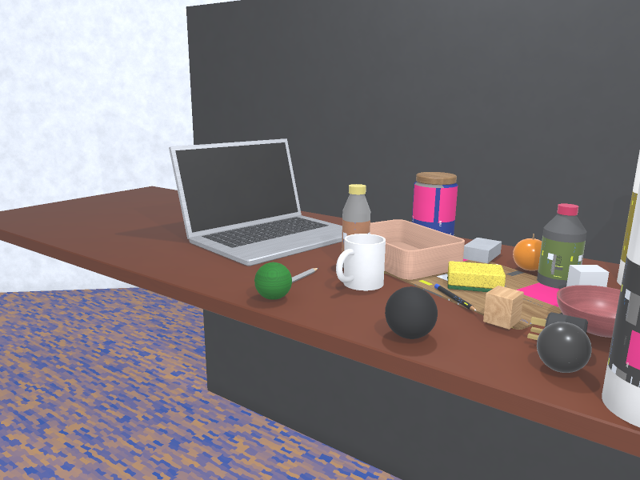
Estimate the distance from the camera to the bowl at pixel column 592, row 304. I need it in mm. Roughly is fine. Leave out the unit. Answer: 749
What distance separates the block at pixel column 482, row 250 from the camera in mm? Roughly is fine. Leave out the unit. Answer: 966
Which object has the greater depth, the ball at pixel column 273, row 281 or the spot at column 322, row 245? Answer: spot at column 322, row 245
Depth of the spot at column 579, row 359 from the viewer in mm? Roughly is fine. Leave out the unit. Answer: 569
